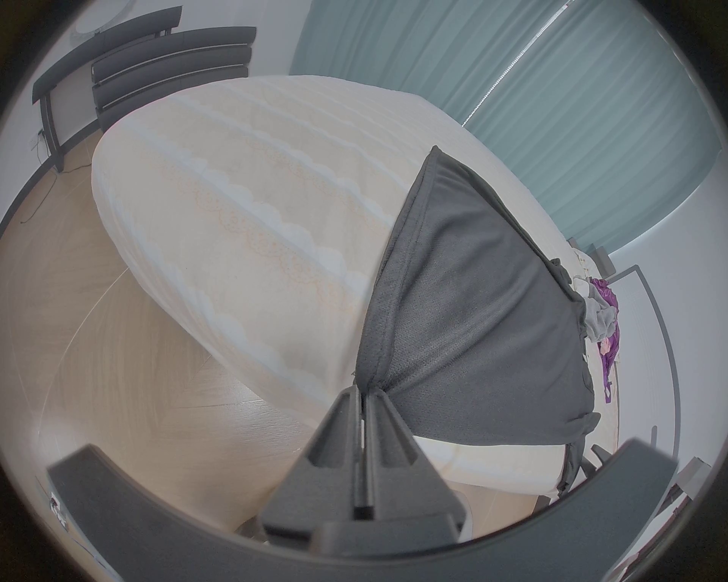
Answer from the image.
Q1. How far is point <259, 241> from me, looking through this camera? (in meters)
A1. Approximately 0.119 meters.

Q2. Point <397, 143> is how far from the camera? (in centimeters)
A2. Approximately 27.7 centimeters.

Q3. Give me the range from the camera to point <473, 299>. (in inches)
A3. Approximately 6.7 inches.

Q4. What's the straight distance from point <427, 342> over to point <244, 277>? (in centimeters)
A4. Approximately 13.1 centimeters.

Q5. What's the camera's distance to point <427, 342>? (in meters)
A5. Approximately 0.137 meters.

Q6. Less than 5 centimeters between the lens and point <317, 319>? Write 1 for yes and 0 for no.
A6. 0

